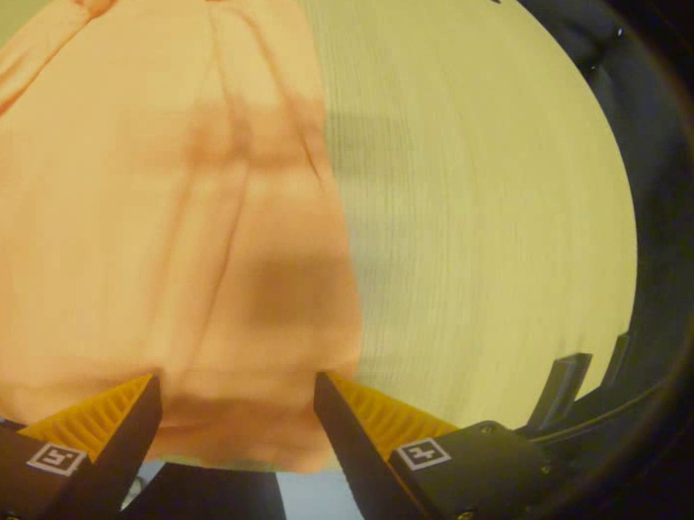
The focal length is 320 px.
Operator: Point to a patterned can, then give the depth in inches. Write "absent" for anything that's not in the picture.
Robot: absent
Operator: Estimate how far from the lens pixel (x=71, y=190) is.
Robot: 4.5 inches
